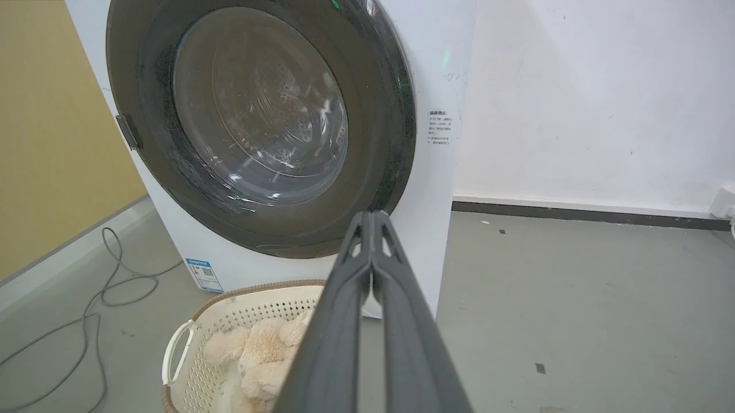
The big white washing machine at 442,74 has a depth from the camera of 34.6 centimeters.
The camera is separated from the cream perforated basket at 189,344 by 48.1 centimeters.
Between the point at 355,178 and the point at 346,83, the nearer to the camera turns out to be the point at 346,83.
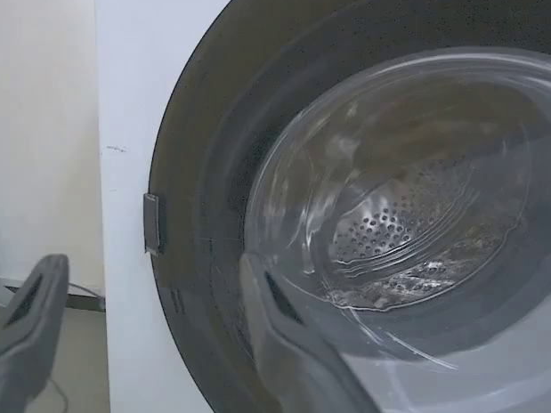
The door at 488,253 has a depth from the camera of 51.5 centimeters.
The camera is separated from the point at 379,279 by 52.0 centimeters.
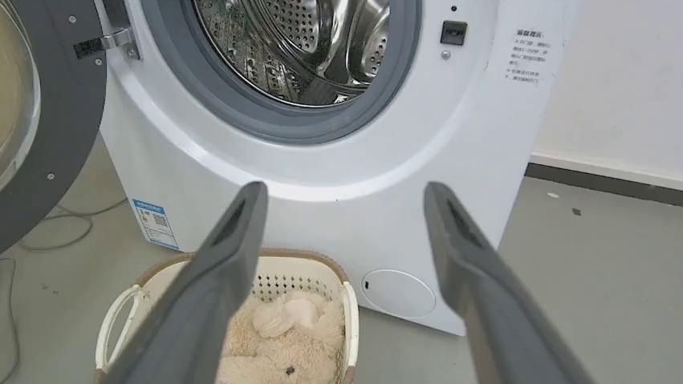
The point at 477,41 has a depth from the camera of 36.6 centimeters.
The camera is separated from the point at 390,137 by 46.2 centimeters.
